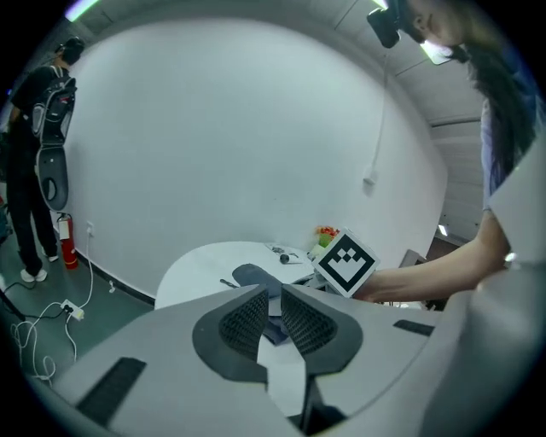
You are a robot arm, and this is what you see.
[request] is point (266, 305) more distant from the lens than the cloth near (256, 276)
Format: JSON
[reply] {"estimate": false}
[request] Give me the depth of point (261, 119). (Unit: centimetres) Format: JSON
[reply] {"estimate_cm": 52.7}
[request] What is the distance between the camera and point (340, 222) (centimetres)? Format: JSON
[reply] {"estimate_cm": 73.5}
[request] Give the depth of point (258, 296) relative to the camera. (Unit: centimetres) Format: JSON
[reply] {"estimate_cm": 9.1}
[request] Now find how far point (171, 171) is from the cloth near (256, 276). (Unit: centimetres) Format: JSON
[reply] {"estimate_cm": 64.1}
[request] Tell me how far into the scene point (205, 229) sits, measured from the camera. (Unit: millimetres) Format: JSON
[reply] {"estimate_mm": 600}
